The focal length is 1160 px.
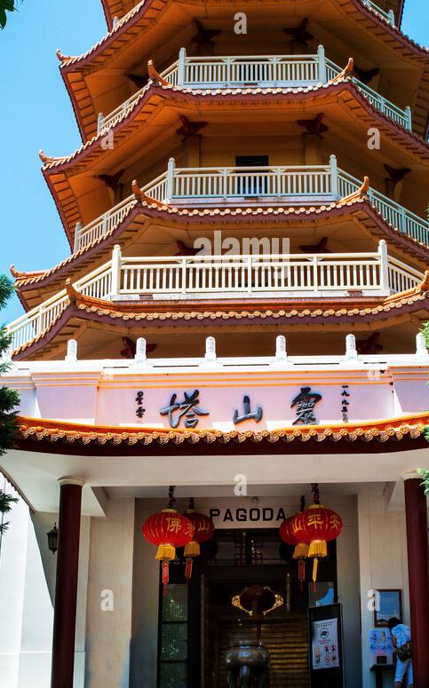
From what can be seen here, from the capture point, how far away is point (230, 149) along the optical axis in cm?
2090

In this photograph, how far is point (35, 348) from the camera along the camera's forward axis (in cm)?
1812

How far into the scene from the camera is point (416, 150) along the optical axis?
2053cm

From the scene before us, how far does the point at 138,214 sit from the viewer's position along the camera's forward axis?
18.7 metres

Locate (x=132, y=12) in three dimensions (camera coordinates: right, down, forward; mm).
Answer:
(-1502, -6084, 21074)

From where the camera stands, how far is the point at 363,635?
14.5 meters

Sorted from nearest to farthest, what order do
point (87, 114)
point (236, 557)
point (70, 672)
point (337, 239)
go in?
point (70, 672), point (236, 557), point (337, 239), point (87, 114)

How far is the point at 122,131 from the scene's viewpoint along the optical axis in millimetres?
20422

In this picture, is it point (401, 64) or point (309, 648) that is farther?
point (401, 64)

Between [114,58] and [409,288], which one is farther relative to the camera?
[114,58]

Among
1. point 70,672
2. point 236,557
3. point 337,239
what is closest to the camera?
point 70,672

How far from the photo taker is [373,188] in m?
21.3

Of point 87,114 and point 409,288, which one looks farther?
point 87,114

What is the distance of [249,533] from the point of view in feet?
52.5

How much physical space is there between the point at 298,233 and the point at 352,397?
5218 millimetres

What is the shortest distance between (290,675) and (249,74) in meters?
10.2

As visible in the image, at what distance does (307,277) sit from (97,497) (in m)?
5.34

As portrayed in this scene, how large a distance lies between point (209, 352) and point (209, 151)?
6787mm

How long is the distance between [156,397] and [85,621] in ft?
9.83

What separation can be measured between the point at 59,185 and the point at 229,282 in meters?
5.62

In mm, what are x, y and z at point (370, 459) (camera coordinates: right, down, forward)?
(1835, 1352, 13614)

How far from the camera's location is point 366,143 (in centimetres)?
2072

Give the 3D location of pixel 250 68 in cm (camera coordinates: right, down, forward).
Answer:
(65, -492, 2049)
